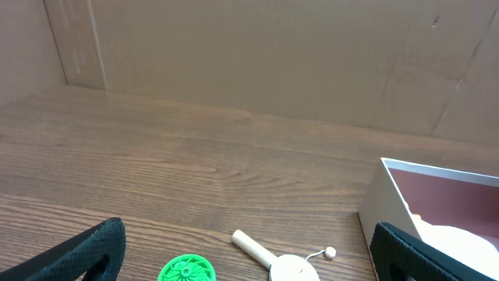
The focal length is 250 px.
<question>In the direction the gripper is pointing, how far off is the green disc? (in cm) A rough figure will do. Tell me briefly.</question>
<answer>Approximately 9 cm.</answer>
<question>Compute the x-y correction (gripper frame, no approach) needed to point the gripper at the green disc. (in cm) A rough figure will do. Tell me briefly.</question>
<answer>6 cm left and 14 cm down, roughly.</answer>
